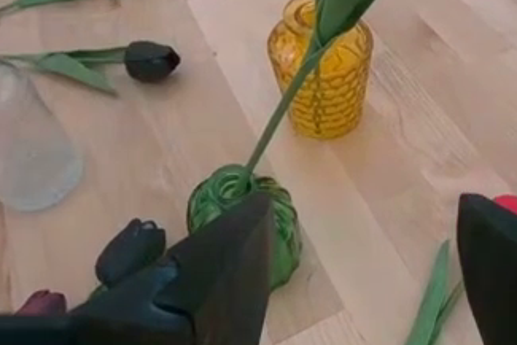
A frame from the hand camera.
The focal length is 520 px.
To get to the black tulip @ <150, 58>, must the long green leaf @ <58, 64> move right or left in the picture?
right
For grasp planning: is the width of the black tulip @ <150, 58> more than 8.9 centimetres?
no
